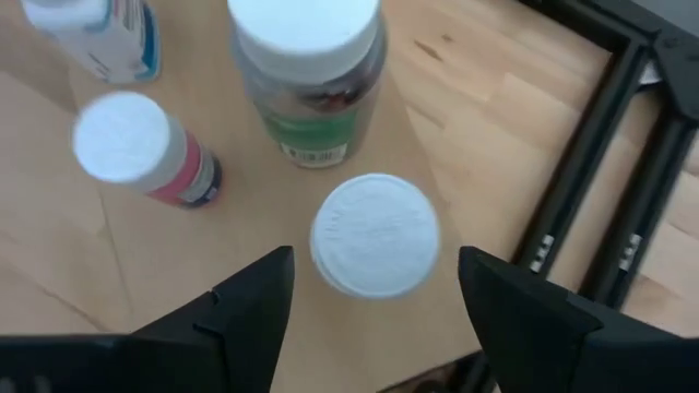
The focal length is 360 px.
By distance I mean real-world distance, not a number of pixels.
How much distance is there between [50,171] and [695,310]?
19.09 inches

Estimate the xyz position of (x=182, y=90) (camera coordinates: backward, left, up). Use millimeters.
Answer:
(-226, 104, 69)

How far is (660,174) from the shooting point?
26.1 cm

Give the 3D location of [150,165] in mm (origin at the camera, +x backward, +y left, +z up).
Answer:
(-141, 78, 13)

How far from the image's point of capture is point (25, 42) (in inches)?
10.81

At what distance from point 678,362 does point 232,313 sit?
0.215 ft

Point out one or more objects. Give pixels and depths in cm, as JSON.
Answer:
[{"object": "white-capped bottle", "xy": [374, 234], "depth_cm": 11.6}, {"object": "green-labelled bottle", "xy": [308, 76], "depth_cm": 11.8}]

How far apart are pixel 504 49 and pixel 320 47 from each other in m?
0.243

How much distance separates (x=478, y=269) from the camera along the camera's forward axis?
9.3 centimetres

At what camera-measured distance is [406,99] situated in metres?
0.280

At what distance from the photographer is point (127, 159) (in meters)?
0.141

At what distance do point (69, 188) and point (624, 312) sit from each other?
416 mm

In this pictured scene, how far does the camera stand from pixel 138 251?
20.7 cm

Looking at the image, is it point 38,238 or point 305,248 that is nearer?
point 305,248

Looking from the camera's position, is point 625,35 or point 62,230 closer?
point 62,230

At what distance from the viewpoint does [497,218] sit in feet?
0.878

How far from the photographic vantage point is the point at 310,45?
108 mm
